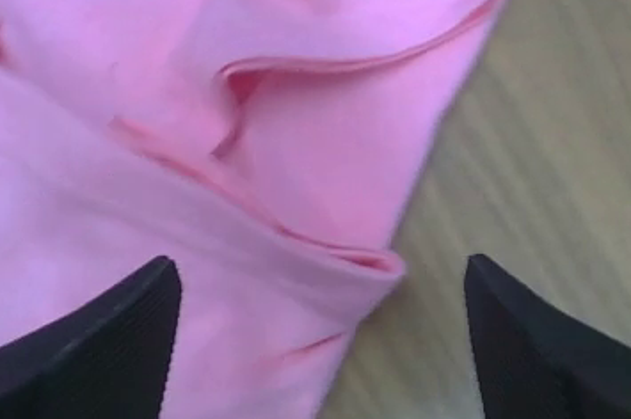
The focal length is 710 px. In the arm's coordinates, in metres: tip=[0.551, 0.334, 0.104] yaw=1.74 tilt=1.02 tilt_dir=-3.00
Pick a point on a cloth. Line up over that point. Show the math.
Cloth: pixel (118, 7)
Spot straight below the gripper: (318, 276)
Gap right in the image ≈ -0.067 m
Gap up in the image ≈ 0.091 m
Image right, in the arm's axes = (cos(yaw), sin(yaw)) = (cos(1.74), sin(1.74)) = (-0.168, 0.986)
Image up, in the arm's axes = (-sin(yaw), cos(yaw)) = (-0.986, -0.168)
Move = gap right × image right + gap up × image up = -0.067 × (-0.168, 0.986) + 0.091 × (-0.986, -0.168) = (-0.078, -0.081) m
New position = tip + move = (0.551, 0.334) + (-0.078, -0.081) = (0.473, 0.253) m
Distance to move = √((-0.078)² + (-0.081)²) = 0.112 m
Lined up before the move (within 0.02 m)? 0.112 ≥ 0.02, so no
